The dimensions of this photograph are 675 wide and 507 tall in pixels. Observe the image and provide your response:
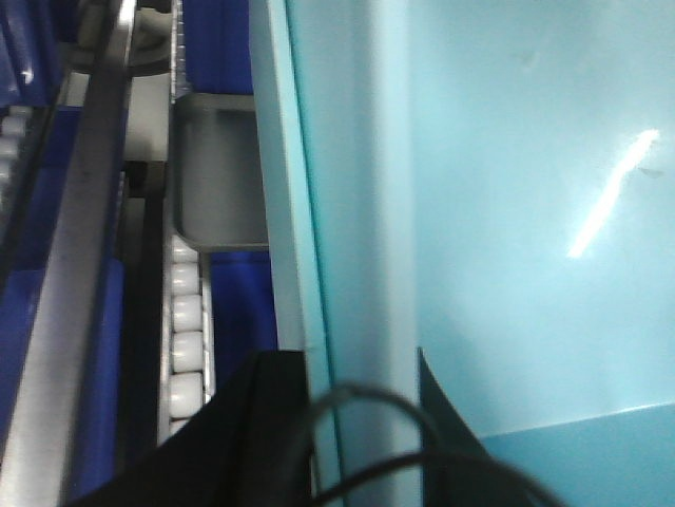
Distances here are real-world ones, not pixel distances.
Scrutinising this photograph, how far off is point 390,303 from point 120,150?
46.2 centimetres

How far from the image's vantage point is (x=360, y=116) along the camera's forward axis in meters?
0.073

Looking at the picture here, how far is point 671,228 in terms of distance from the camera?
0.224 meters

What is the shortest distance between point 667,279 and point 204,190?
1.298 ft

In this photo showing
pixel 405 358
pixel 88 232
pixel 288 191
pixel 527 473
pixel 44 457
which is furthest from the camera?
pixel 88 232

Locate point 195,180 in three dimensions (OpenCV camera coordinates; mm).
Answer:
(-128, -50, 520)

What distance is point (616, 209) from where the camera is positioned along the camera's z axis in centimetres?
21.8

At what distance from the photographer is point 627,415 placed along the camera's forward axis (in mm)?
214

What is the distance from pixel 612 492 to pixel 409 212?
0.604 feet

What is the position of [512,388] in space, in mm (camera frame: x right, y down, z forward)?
(72, 61, 203)

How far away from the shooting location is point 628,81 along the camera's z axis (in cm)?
22.1

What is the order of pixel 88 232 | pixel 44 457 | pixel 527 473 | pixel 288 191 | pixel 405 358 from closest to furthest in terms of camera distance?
1. pixel 405 358
2. pixel 288 191
3. pixel 527 473
4. pixel 44 457
5. pixel 88 232

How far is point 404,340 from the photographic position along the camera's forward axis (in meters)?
0.071

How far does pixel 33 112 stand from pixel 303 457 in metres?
0.591

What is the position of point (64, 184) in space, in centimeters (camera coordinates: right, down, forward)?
(-22.3, -4.0, 45.1)

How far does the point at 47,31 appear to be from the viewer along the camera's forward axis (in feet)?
1.678

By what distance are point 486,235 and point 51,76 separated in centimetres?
50.1

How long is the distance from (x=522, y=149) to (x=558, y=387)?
0.095m

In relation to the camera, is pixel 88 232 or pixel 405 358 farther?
pixel 88 232

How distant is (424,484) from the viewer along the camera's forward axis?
0.228 feet

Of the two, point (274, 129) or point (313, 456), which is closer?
point (313, 456)

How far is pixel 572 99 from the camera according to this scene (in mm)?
215

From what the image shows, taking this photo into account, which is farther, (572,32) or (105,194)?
(105,194)
